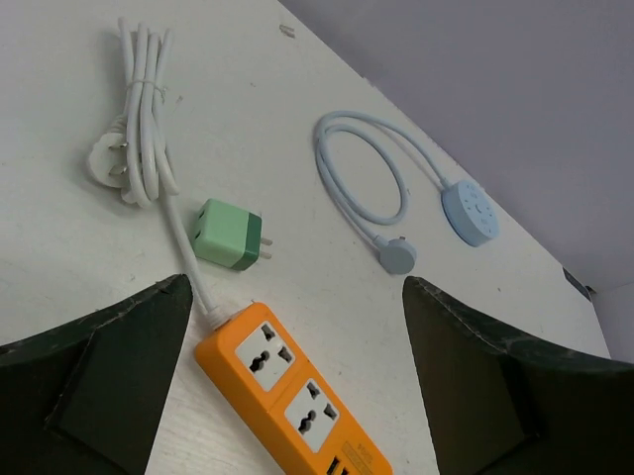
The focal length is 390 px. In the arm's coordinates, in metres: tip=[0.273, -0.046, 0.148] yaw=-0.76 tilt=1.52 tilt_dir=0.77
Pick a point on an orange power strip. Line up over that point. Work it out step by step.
Orange power strip: pixel (286, 396)
Going straight down, the gripper lands at: (160, 368)
Error right in the picture ≈ 0.071 m
Error up in the picture ≈ -0.011 m
Picture right, in the arm's axes = (cos(yaw), sin(yaw)) = (cos(-0.76), sin(-0.76)) = (0.725, -0.689)
Picture up, in the arm's axes = (-sin(yaw), cos(yaw)) = (0.689, 0.725)
Move = error right × picture right + error up × picture up = 0.071 × (0.725, -0.689) + (-0.011) × (0.689, 0.725) = (0.044, -0.057) m
Target = tip + move = (0.273, -0.046) + (0.044, -0.057) = (0.317, -0.103) m
Length of the move = √(0.044² + (-0.057)²) = 0.072 m
Lined up before moving (within 0.02 m)? 0.072 ≥ 0.02, so no
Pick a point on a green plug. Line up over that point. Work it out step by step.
Green plug: pixel (229, 234)
Going straight down, the gripper lands at: (160, 368)
Error right in the picture ≈ 0.017 m
Error up in the picture ≈ 0.092 m
Picture right, in the arm's axes = (cos(yaw), sin(yaw)) = (cos(-0.76), sin(-0.76)) = (0.725, -0.689)
Picture up, in the arm's axes = (-sin(yaw), cos(yaw)) = (0.689, 0.725)
Move = error right × picture right + error up × picture up = 0.017 × (0.725, -0.689) + 0.092 × (0.689, 0.725) = (0.076, 0.055) m
Target = tip + move = (0.273, -0.046) + (0.076, 0.055) = (0.349, 0.009) m
Length of the move = √(0.076² + 0.055²) = 0.094 m
Lined up before moving (within 0.02 m)? 0.094 ≥ 0.02, so no
